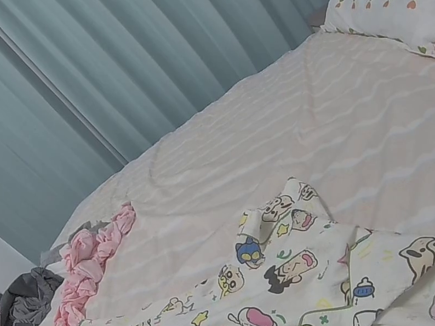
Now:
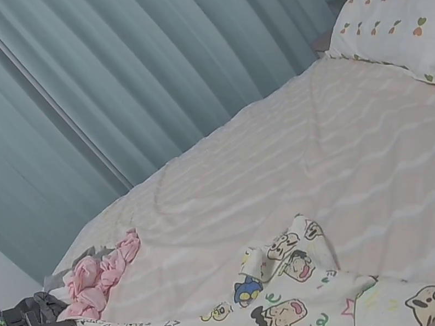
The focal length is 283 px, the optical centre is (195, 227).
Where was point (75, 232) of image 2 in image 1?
[71, 209]
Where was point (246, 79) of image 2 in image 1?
[240, 54]
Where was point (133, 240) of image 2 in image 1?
[129, 212]
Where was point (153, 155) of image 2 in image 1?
[147, 131]
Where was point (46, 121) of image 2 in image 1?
[38, 99]
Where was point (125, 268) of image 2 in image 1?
[121, 239]
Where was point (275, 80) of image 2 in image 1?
[270, 55]
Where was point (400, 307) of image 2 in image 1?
[394, 257]
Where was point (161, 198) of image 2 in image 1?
[156, 172]
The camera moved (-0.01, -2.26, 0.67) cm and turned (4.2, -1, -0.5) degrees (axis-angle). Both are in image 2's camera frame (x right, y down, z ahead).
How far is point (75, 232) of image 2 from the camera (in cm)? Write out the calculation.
Same point in image 1: (71, 209)
Lens distortion: too large to triangulate
Depth: about 208.6 cm
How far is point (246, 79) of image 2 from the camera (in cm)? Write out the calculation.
Same point in image 1: (240, 54)
Lens distortion: too large to triangulate
Depth: about 134.3 cm
